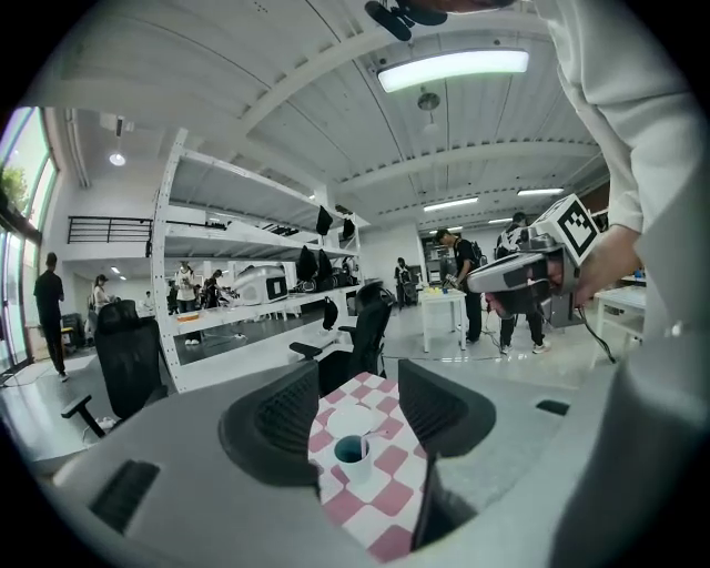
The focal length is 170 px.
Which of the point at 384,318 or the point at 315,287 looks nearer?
the point at 384,318

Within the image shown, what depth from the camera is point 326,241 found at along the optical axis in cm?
236.6

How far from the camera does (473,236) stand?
5.000 meters

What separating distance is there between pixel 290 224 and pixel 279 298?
1.103 metres

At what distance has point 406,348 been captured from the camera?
2.272m

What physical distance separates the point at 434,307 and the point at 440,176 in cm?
315.2

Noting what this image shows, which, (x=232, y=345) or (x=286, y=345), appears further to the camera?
(x=232, y=345)

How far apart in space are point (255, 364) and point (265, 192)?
118.7cm

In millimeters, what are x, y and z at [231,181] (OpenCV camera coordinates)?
(-785, -628, 805)

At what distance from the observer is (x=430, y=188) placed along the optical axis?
319.3cm

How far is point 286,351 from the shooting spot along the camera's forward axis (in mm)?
1124

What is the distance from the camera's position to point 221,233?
695 millimetres

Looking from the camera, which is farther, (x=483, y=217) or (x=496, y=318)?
(x=483, y=217)

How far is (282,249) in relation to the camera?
1.231 metres

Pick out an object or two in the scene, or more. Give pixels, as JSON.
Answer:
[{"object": "straw", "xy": [363, 446]}]

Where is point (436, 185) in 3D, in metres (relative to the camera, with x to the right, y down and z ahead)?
(1.504, -1.819, 2.740)

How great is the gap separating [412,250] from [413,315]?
196.4 centimetres

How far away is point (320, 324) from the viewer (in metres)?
1.899
